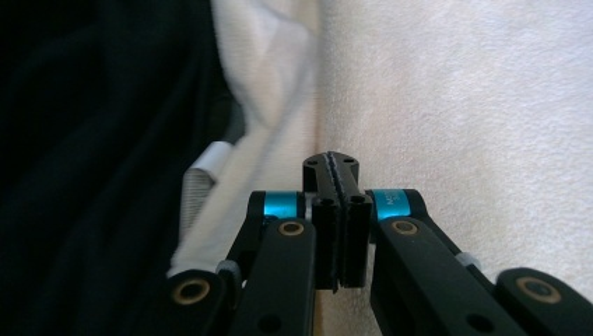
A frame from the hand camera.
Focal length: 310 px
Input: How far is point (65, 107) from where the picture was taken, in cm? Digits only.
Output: 16
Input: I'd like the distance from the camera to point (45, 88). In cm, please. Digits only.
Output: 16
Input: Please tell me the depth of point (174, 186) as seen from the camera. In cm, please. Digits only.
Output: 18
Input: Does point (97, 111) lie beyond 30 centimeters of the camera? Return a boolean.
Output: False
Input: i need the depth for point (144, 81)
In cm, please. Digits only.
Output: 18
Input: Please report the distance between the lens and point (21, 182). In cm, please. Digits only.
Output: 15
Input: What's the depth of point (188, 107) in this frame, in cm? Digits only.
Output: 20
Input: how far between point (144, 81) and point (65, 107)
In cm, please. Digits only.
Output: 4
